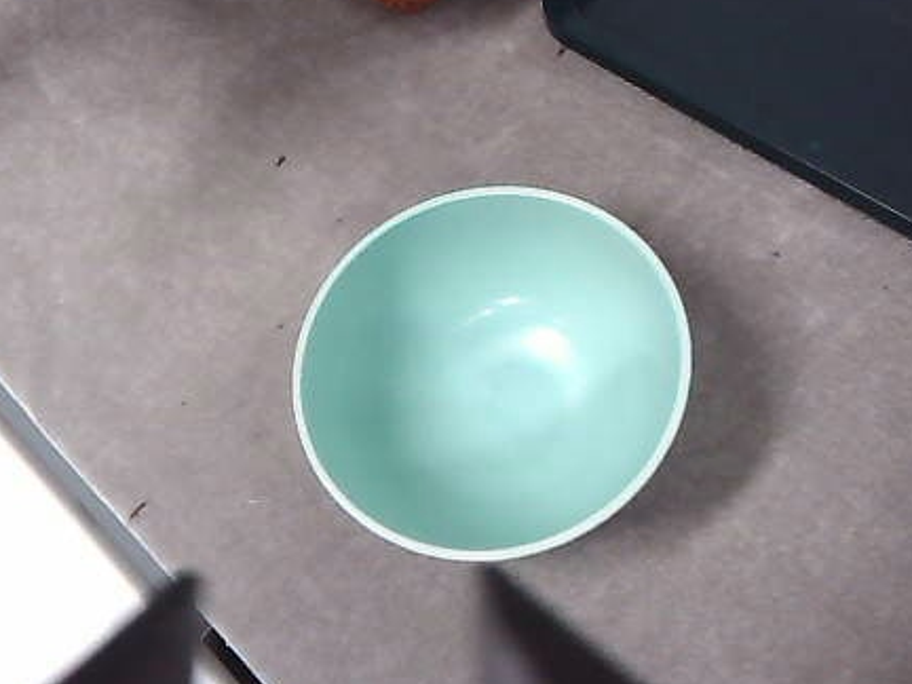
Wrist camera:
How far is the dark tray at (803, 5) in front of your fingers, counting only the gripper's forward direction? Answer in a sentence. In the gripper's forward direction, the gap from the tips to the dark tray at (803, 5) measures 10.5 in.
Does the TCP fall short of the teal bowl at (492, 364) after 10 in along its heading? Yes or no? No.
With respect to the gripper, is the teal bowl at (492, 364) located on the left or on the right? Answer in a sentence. From the hand's current position, the teal bowl at (492, 364) is to the right.
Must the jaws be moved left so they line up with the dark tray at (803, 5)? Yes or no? No.
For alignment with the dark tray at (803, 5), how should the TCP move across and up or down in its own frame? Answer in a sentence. To center the dark tray at (803, 5) on the tool axis, the gripper moves 6.7 in to the right and 2.8 in up.
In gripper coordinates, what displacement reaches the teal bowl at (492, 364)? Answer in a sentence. Measured from the fingertips in the gripper's frame, the teal bowl at (492, 364) lies 2.3 in to the right, 2.0 in down and 8.6 in forward.
